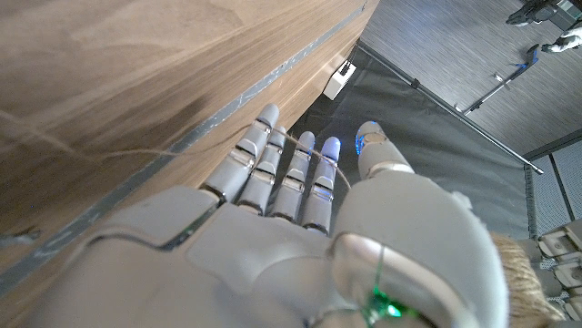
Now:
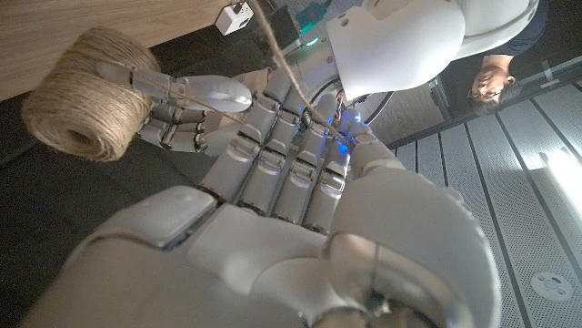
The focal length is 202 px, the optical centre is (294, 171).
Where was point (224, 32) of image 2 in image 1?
[332, 97]
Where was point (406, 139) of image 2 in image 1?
[567, 139]
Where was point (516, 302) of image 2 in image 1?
out of view
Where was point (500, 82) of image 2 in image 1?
out of view
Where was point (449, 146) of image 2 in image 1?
out of view
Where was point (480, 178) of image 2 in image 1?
out of view
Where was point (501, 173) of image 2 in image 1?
out of view
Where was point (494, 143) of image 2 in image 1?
out of view
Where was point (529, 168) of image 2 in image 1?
out of view
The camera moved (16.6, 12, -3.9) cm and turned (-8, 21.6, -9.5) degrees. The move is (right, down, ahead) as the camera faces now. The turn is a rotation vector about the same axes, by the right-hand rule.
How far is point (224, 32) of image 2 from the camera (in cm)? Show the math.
Same point in image 1: (332, 97)
Lens distortion: small, but non-square pixels can throw off triangulation
Estimated depth ~ 72.4 cm
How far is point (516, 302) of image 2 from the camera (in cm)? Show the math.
Same point in image 1: out of view, so can't triangulate
Estimated depth ~ 85.6 cm
